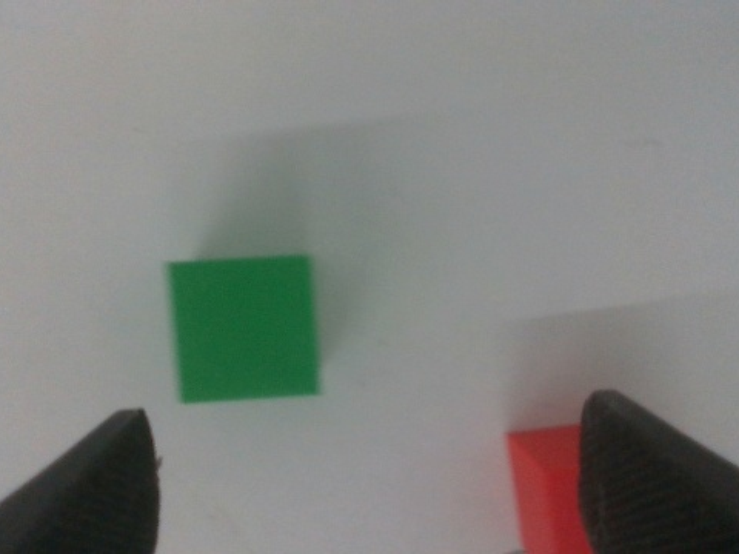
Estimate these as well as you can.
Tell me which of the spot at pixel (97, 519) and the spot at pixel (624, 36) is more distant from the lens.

spot at pixel (624, 36)

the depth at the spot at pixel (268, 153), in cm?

28.3

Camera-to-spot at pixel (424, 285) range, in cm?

28.7

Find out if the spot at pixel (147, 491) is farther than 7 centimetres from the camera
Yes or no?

yes

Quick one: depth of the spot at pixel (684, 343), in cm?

29.2

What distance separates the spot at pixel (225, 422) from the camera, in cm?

28.3

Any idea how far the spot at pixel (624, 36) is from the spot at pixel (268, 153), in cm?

15.4

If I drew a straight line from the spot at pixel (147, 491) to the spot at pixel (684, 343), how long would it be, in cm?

24.5

